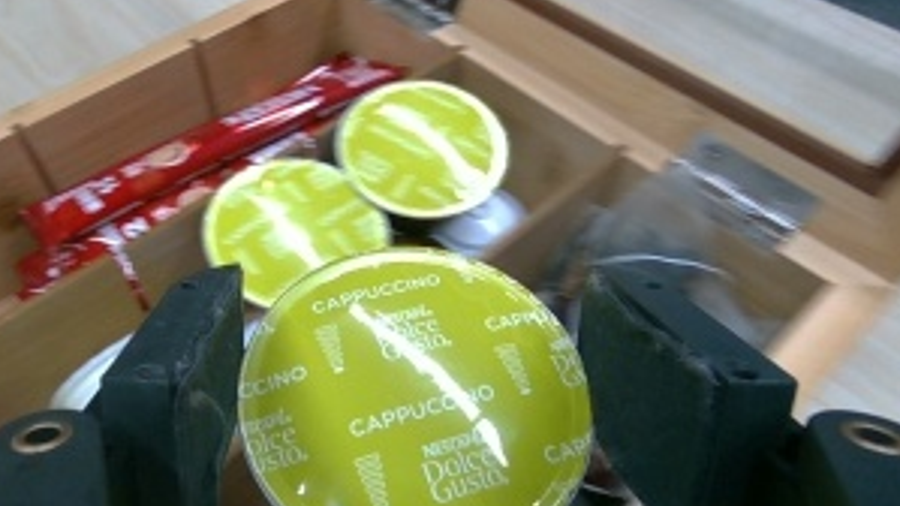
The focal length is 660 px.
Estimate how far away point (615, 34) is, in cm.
21.3
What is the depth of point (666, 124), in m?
0.202
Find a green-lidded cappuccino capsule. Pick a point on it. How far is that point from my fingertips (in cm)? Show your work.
Where the fingertips would meet: at (405, 305), depth ≈ 11.2 cm
Green-lidded cappuccino capsule: at (413, 396), depth ≈ 8.0 cm
Ahead = object depth − fingertip depth = 8.0 − 11.2 = -3.2 cm
Right of the fingertips ≈ -0.2 cm
Down from the fingertips ≈ 0.9 cm
Total distance = √(ahead² + right² + down²) = √((-3.2)² + (-0.2)² + 0.9²) = 3.3 cm
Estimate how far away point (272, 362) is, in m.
0.085
